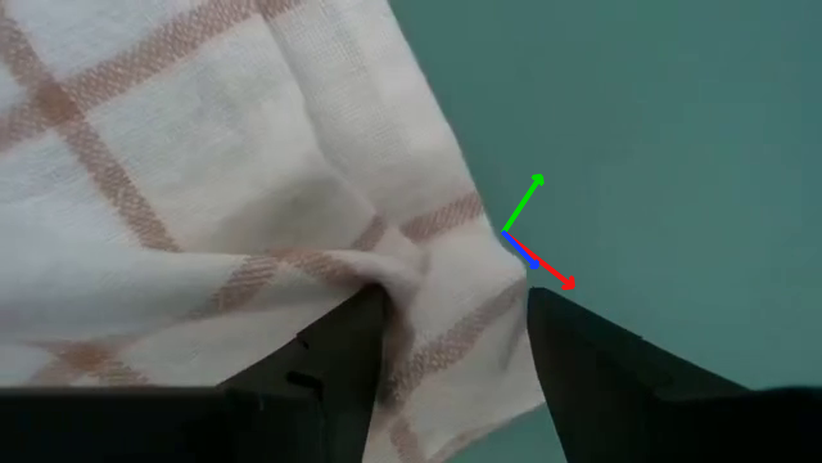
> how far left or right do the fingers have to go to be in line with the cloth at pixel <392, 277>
1.6cm left or so.
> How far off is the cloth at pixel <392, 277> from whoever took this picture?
The depth is 10.9cm.
